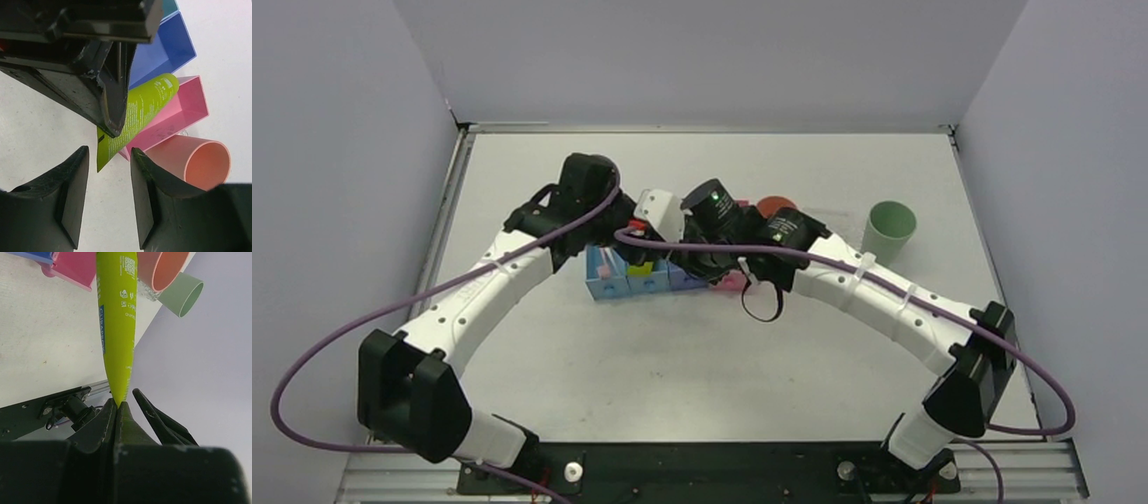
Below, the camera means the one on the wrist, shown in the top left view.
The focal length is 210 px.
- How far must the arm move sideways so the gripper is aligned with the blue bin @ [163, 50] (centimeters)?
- That's 9.7 centimeters to the right.
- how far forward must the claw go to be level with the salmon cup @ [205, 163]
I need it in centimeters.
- Approx. 9.1 centimeters.
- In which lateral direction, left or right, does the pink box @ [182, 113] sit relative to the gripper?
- Easy: right.
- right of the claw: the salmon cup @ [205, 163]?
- Yes.
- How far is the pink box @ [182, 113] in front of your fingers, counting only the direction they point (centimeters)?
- I'd say 19.5 centimeters.
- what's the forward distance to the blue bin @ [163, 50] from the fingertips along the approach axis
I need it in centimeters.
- 26.9 centimeters more.
